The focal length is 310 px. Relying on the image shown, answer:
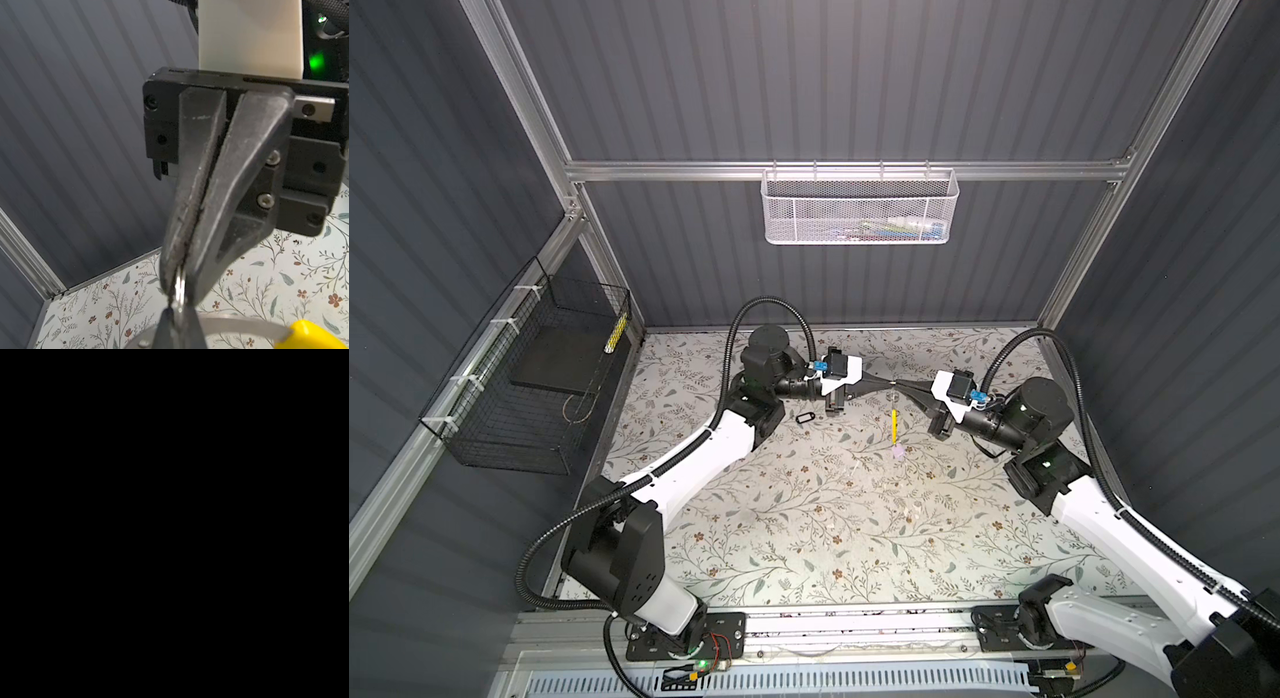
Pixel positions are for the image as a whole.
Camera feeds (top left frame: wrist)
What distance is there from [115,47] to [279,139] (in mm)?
535

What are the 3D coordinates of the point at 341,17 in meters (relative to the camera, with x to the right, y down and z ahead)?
(0.119, -0.105, 0.211)

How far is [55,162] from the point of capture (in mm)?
691

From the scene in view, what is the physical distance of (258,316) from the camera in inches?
19.39

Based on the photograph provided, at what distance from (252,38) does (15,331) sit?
0.772 meters

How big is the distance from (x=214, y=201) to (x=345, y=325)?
0.424 m

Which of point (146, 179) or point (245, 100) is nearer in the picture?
point (245, 100)

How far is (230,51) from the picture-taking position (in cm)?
15.0

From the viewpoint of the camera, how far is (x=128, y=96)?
631 mm

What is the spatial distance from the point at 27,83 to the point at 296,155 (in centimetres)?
60.5

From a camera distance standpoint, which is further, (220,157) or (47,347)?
(47,347)

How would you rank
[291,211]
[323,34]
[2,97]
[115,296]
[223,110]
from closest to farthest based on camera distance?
[223,110], [291,211], [323,34], [2,97], [115,296]

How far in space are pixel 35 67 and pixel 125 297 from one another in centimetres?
47.0

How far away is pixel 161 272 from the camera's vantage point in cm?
9.6

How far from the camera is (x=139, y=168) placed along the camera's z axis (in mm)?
706

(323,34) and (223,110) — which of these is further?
(323,34)

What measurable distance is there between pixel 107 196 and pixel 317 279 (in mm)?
463

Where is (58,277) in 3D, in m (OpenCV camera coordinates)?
(-0.302, 0.248, 0.836)

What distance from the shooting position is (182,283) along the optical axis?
94 mm

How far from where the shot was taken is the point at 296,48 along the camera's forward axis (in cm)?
13.9

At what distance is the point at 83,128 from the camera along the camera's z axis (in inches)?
25.91

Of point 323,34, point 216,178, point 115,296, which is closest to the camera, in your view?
point 216,178

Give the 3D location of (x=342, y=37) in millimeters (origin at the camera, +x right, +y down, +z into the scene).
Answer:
(118, -90, 210)
